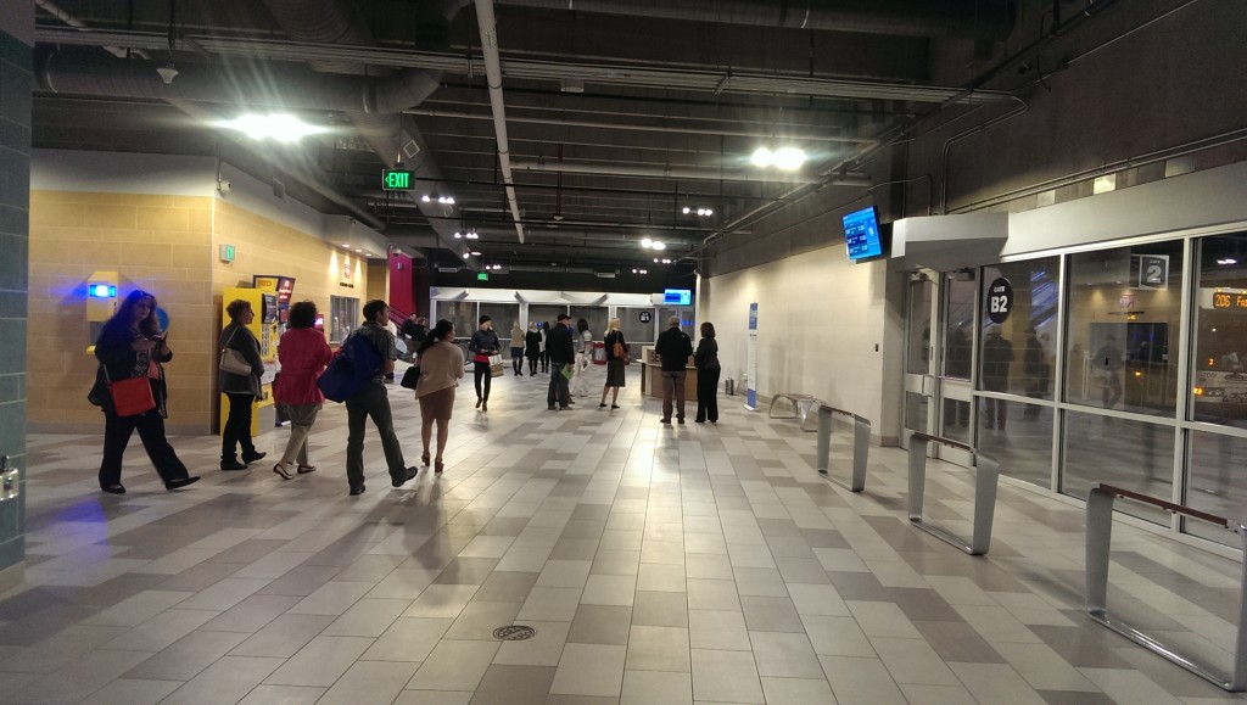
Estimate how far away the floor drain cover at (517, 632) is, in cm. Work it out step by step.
Edge pixels: (493, 632), (536, 632)
True size ~ 20.6 cm
Size in pixels = 536 - 493 = 43 px
Focal length ~ 680 px
Depth = focal length * true size / size in pixels = 680 * 20.6 / 43 = 325.8 cm
